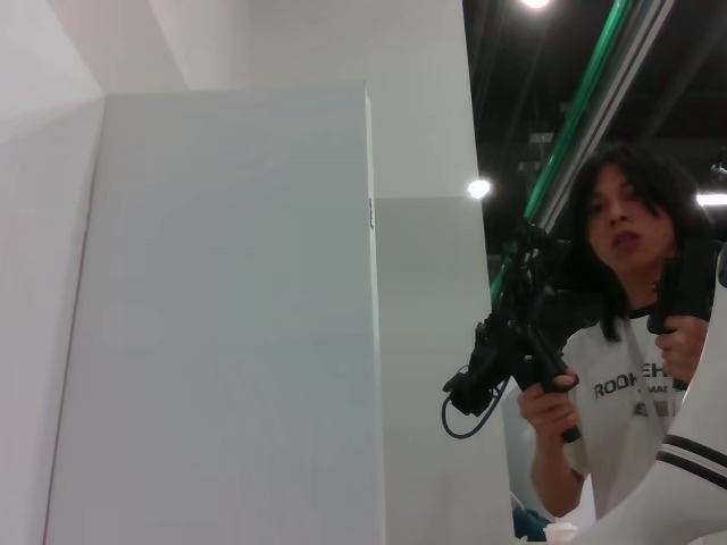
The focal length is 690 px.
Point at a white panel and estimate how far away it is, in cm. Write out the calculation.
Position in the image: (227, 317)
Opposite edges: (75, 313), (376, 313)
Size in pixels = 376 - 75 = 301 px
Actual size ≈ 36.4 cm
Distance = focal length × actual size / size in pixels = 690 × 36.4 / 301 = 83.4 cm
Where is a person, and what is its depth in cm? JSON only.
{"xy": [626, 342], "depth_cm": 112.5}
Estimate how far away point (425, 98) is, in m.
2.017
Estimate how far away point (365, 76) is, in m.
2.056
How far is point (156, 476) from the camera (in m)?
0.790
